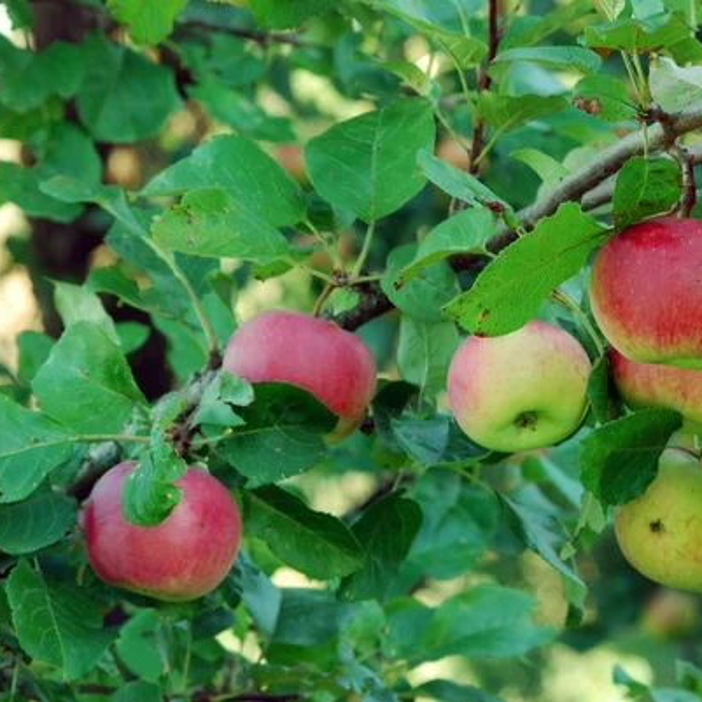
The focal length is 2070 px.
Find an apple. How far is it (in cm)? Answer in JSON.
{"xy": [680, 291], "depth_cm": 80.5}
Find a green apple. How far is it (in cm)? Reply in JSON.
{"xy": [680, 533], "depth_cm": 92.2}
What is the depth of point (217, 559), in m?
0.90
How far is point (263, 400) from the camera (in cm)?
87.4
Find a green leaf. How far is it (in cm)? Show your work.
Pixel: (527, 273)
Edge pixels: (463, 326), (592, 219)
Apparent span = sqrt((592 - 463)^2 + (326 - 219)^2) = 168 px
Physical span: about 6.4 cm
Distance = focal length * physical span / apparent span = 2070 * 6.4 / 168 = 78.9 cm
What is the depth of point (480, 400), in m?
0.88
